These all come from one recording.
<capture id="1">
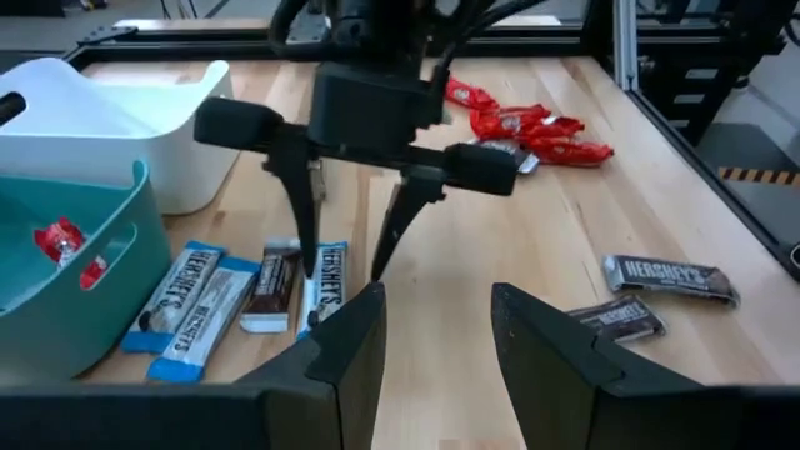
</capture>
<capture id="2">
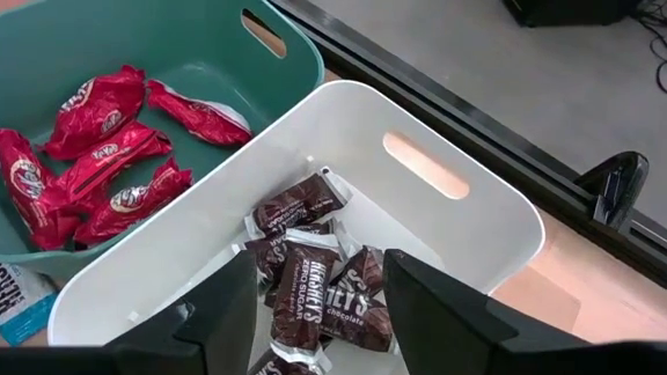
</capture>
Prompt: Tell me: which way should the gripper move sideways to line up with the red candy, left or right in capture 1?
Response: left

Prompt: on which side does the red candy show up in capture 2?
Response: left

